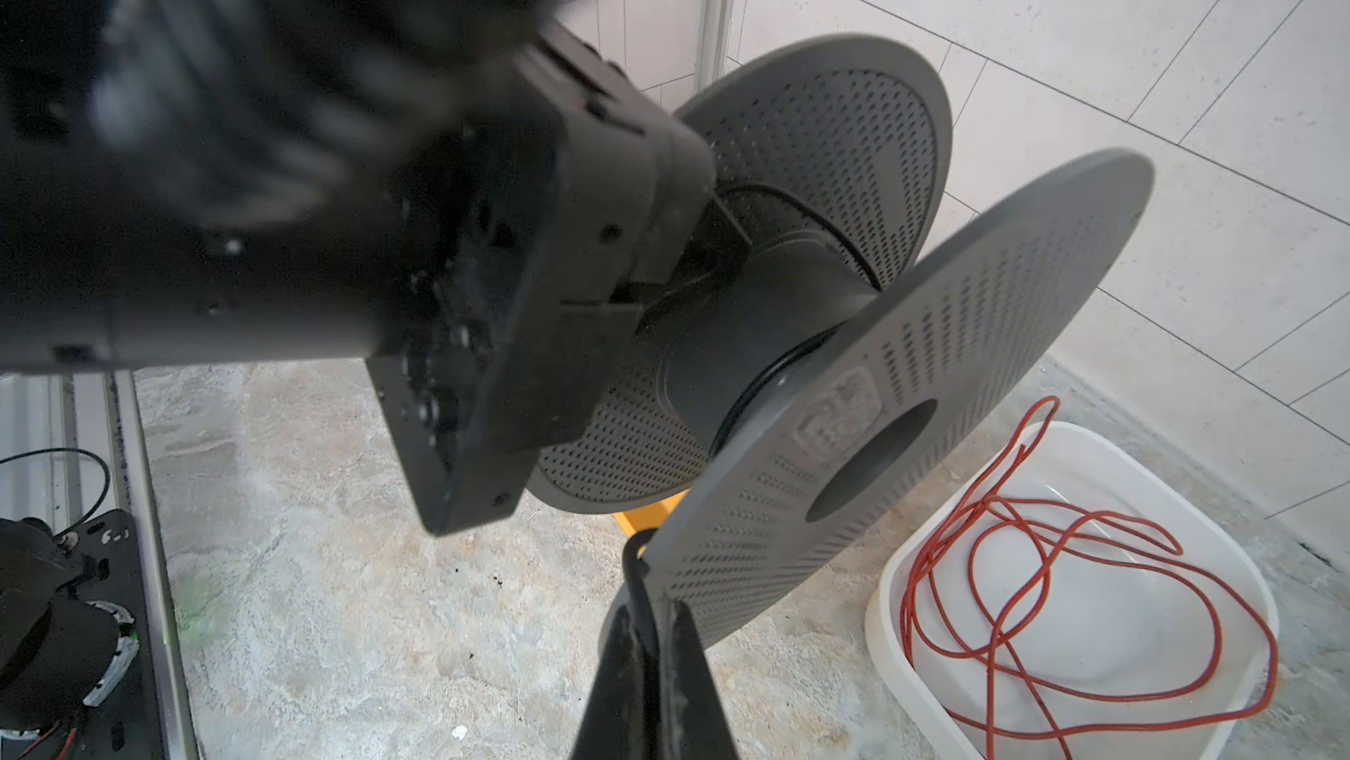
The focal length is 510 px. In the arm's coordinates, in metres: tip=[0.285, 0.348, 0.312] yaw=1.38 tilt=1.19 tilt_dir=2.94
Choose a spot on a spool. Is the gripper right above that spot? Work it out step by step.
Spool: at (925, 356)
Where the gripper would land: below the image
Offset right in the image ≈ 0.060 m
Offset up in the image ≈ 0.046 m
Image right, in the arm's axes = (cos(yaw), sin(yaw)) = (cos(1.38), sin(1.38)) = (0.190, 0.982)
Image up, in the arm's axes = (-sin(yaw), cos(yaw)) = (-0.982, 0.190)
Move = offset right · image right + offset up · image up = 0.060 · (0.190, 0.982) + 0.046 · (-0.982, 0.190) = (-0.034, 0.068) m
Goal = tip + move = (0.285, 0.348) + (-0.034, 0.068) = (0.251, 0.416) m
Distance to move = √((-0.034)² + 0.068²) = 0.076 m
Lined up (within 0.02 m)? 0.076 ≥ 0.02, so no
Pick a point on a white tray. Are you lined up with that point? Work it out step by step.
White tray: at (889, 641)
Where the gripper would land: below the image
Offset right in the image ≈ 0.149 m
Offset up in the image ≈ 0.051 m
Image right, in the arm's axes = (cos(yaw), sin(yaw)) = (cos(1.38), sin(1.38)) = (0.190, 0.982)
Image up, in the arm's axes = (-sin(yaw), cos(yaw)) = (-0.982, 0.190)
Move = offset right · image right + offset up · image up = 0.149 · (0.190, 0.982) + 0.051 · (-0.982, 0.190) = (-0.022, 0.156) m
Goal = tip + move = (0.285, 0.348) + (-0.022, 0.156) = (0.263, 0.504) m
Distance to move = √((-0.022)² + 0.156²) = 0.158 m
Lined up (within 0.02 m)? 0.158 ≥ 0.02, so no
